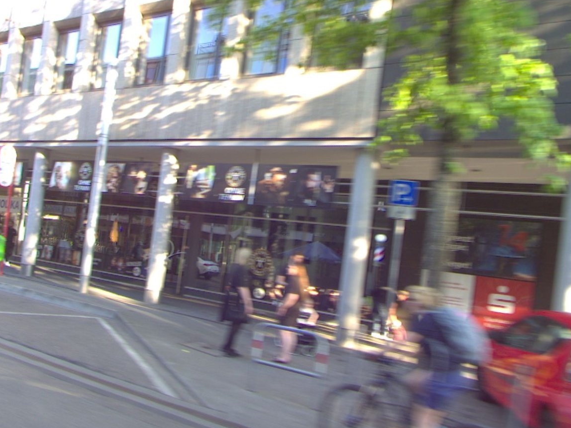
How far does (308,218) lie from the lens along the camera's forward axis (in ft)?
46.3

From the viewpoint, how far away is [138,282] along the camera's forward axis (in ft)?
53.8

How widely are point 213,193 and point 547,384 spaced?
816 centimetres

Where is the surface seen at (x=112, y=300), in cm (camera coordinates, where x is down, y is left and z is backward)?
(208, 437, -1195)

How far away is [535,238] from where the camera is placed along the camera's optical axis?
11393 mm

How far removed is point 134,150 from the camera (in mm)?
13111

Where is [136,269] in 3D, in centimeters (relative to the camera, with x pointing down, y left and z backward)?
(185, 512, -1646)

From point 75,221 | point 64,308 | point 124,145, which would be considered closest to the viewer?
point 64,308

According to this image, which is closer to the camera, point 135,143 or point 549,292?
point 549,292

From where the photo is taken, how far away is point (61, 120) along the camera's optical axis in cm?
1395

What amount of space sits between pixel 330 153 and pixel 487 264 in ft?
14.6

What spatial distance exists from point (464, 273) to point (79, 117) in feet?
35.7

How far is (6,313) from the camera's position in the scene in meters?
8.63

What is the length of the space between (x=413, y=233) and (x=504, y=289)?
2.35m

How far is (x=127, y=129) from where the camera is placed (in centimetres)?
1272

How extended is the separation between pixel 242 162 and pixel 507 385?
27.9 feet

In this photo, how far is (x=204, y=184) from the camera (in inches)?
467

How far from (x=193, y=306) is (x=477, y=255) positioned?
7.05 metres

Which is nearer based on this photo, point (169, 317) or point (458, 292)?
point (169, 317)

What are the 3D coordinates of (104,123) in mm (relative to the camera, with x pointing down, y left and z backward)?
(-2253, 4666, -12533)

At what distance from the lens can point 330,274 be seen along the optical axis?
16855 mm

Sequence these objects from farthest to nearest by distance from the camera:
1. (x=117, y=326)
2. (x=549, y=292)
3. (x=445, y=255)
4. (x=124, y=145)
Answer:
1. (x=124, y=145)
2. (x=549, y=292)
3. (x=117, y=326)
4. (x=445, y=255)

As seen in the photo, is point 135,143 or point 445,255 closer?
point 445,255
